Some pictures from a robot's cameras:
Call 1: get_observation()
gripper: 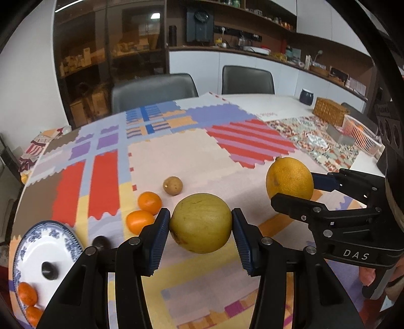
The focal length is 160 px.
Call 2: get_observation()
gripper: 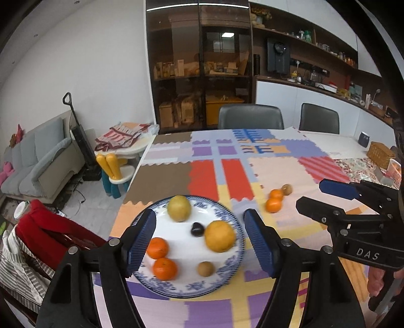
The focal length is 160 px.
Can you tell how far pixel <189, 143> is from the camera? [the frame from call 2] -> Along the camera's viewing axis, pixel <189, 143> is 0.607 meters out.
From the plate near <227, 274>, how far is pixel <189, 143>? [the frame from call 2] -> The plate near <227, 274> and pixel <189, 143> are 0.495 meters apart.
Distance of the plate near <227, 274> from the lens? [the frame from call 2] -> The distance between the lens and the plate near <227, 274> is 0.204 meters.
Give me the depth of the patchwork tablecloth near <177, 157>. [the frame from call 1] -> Relative to the camera, the patchwork tablecloth near <177, 157> sits at a depth of 0.303 meters.
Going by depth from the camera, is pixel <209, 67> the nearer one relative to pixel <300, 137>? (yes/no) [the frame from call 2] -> no
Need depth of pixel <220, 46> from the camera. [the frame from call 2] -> Pixel <220, 46> sits 1.051 meters from the camera.
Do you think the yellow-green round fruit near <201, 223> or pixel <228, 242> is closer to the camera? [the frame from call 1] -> From the camera's viewpoint, the closer of the yellow-green round fruit near <201, 223> and pixel <228, 242> is the yellow-green round fruit near <201, 223>.
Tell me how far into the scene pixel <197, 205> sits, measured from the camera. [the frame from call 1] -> The distance between the camera and pixel <197, 205> comes out to 0.105 meters.
